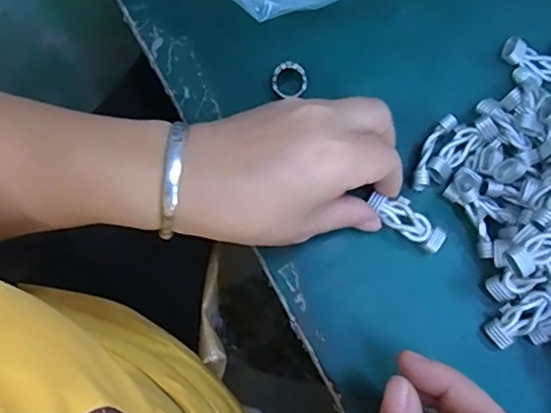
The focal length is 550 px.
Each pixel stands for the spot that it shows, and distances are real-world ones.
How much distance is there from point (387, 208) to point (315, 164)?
0.076m

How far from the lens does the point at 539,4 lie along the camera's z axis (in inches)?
12.80

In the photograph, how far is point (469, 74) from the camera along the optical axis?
0.316 meters

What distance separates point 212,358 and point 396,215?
0.877 ft

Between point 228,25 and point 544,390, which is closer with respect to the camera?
point 544,390

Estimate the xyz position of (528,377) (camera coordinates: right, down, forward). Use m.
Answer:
(0.137, 0.093, 0.296)

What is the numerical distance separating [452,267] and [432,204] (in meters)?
0.037

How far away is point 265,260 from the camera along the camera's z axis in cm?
30.5

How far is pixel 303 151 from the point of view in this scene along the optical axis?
0.778 ft

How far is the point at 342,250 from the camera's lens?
0.307 m

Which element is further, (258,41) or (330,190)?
(258,41)

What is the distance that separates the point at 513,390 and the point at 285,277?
13.7cm

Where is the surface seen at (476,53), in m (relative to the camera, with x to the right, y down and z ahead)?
(0.119, -0.090, 0.319)

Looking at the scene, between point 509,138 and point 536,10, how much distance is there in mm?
88

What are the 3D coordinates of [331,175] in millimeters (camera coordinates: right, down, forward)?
(25, -14, 238)

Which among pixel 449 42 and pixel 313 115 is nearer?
pixel 313 115

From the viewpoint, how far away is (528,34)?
32.1 centimetres

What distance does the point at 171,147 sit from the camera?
245mm

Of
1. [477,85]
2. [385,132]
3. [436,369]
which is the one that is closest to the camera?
[436,369]

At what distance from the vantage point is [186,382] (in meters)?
0.370

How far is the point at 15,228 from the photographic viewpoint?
0.266m

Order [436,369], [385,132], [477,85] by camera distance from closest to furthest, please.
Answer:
1. [436,369]
2. [385,132]
3. [477,85]

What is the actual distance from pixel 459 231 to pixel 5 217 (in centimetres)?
23.5
